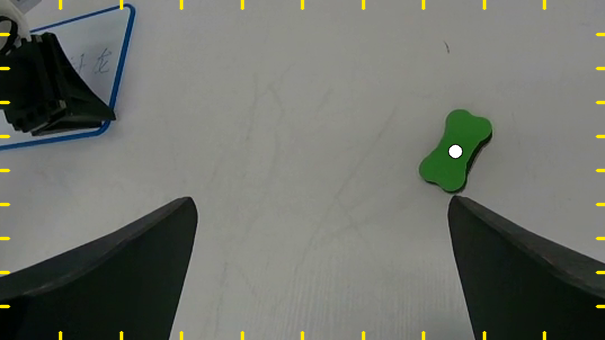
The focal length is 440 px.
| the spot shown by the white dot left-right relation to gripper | right |
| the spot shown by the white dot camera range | 381 mm |
